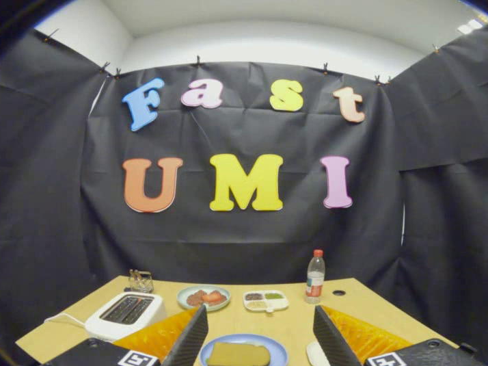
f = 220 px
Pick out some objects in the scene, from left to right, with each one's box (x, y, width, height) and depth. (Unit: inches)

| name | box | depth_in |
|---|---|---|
| white toaster | [85, 291, 82, 51] | 13.2 |
| blue letter | [122, 78, 43, 53] | 36.2 |
| orange letter | [122, 157, 61, 56] | 37.0 |
| plate with meat | [177, 285, 53, 26] | 28.4 |
| yellow letter | [210, 154, 73, 57] | 41.6 |
| white divided tray | [243, 289, 45, 24] | 28.2 |
| yellow letter | [270, 79, 33, 33] | 41.2 |
| plastic bottle | [305, 249, 20, 55] | 28.9 |
| orange letter | [333, 87, 32, 36] | 42.9 |

